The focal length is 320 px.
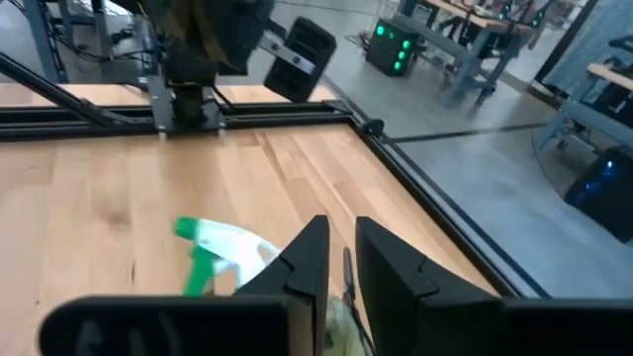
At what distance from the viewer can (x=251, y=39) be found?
0.24m

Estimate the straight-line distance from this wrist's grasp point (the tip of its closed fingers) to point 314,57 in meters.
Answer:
0.20

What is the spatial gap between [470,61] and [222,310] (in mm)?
3597

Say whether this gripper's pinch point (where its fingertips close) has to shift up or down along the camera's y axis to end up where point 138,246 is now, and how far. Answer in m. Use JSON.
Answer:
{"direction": "down", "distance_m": 0.071}

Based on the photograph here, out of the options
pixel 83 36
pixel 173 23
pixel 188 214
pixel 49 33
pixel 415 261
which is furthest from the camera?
pixel 83 36

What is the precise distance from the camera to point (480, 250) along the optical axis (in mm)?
528

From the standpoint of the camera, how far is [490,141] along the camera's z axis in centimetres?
288.2

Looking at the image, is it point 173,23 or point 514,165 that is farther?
point 514,165

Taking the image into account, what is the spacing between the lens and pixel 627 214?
2.19 m

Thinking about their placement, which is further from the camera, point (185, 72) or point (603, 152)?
point (603, 152)

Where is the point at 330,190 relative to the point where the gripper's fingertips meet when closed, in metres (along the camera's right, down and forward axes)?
(0.018, 0.007, 0.468)

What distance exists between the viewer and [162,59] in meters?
0.52

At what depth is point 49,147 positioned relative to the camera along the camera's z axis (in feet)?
1.63

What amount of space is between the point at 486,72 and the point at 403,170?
3.40m

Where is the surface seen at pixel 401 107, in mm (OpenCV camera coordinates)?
(800, -641, 2991)

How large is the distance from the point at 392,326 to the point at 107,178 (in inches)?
20.60

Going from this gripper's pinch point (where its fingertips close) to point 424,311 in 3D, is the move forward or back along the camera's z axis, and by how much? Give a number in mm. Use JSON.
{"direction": "back", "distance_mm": 53}

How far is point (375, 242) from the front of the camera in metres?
0.08

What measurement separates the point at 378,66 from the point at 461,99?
976 mm

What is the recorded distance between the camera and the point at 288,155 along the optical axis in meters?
0.62

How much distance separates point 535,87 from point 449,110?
1855 mm

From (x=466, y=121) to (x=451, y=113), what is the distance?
0.16 meters

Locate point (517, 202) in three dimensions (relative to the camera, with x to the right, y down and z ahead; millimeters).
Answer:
(1434, 185, 2259)

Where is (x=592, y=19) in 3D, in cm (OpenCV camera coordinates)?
(301.0, -169.8, 345.8)

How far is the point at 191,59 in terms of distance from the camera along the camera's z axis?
0.53 meters

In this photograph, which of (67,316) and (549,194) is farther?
(549,194)

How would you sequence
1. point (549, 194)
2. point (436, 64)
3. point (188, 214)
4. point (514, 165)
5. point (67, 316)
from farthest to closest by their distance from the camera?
1. point (436, 64)
2. point (514, 165)
3. point (549, 194)
4. point (188, 214)
5. point (67, 316)
